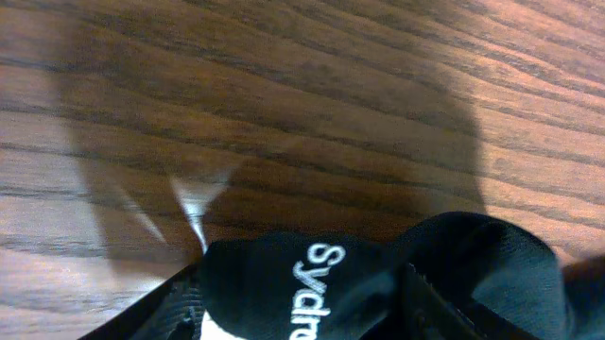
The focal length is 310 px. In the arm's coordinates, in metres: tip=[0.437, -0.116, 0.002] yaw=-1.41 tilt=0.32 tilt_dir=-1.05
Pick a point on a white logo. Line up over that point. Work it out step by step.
White logo: at (326, 254)
Spot straight below the gripper: (301, 279)
Error right in the image ≈ 0.004 m
Error up in the image ≈ 0.014 m
Image right, in the arm's axes = (cos(yaw), sin(yaw)) = (cos(-1.41), sin(-1.41)) = (0.160, -0.987)
Image up, in the arm's axes = (-sin(yaw), cos(yaw)) = (0.987, 0.160)
Move = error right × image right + error up × image up = 0.004 × (0.160, -0.987) + 0.014 × (0.987, 0.160) = (0.014, -0.002) m
Target = tip + move = (0.437, -0.116) + (0.014, -0.002) = (0.451, -0.118) m
Distance to move = √(0.014² + (-0.002)²) = 0.014 m
Lined up before moving (within 0.02 m)? 0.014 < 0.02, so yes
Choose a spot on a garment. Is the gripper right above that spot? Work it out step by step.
Garment: at (314, 291)
Spot straight below the gripper: (301, 279)
Error right in the image ≈ 0.001 m
Error up in the image ≈ 0.005 m (measured in the arm's xy plane; from this camera angle, the point appears below the landing spot)
Image right, in the arm's axes = (cos(yaw), sin(yaw)) = (cos(-1.41), sin(-1.41)) = (0.160, -0.987)
Image up, in the arm's axes = (-sin(yaw), cos(yaw)) = (0.987, 0.160)
Move = error right × image right + error up × image up = 0.001 × (0.160, -0.987) + 0.005 × (0.987, 0.160) = (0.005, 0.000) m
Target = tip + move = (0.437, -0.116) + (0.005, 0.000) = (0.442, -0.116) m
Distance to move = √(0.005² + 0.000²) = 0.005 m
Lined up (within 0.02 m)? 0.005 < 0.02, so yes
